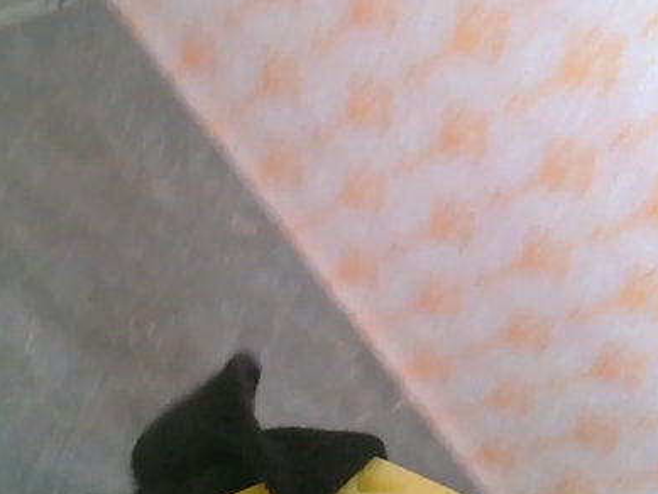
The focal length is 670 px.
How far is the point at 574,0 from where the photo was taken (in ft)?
1.71

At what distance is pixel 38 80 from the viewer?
56.7 cm

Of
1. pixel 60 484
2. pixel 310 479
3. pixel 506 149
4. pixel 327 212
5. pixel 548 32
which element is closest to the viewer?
pixel 310 479

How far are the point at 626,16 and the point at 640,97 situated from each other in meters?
0.07

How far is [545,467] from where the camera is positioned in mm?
772

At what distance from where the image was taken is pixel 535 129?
584 mm

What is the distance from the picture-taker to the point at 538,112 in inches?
22.62

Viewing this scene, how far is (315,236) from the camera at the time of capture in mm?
736

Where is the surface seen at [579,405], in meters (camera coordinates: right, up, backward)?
(0.266, -0.168, -0.711)

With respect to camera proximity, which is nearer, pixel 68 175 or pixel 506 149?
pixel 68 175

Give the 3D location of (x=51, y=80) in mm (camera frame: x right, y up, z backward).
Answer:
(-245, 147, -578)

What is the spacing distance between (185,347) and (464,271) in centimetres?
29.2

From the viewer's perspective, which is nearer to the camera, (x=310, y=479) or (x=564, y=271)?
(x=310, y=479)

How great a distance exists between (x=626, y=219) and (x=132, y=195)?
44.0cm

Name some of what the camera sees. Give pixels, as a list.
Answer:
- cloth (237, 447)

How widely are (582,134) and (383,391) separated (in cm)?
34.8

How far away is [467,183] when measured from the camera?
2.080ft

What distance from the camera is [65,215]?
1.761ft
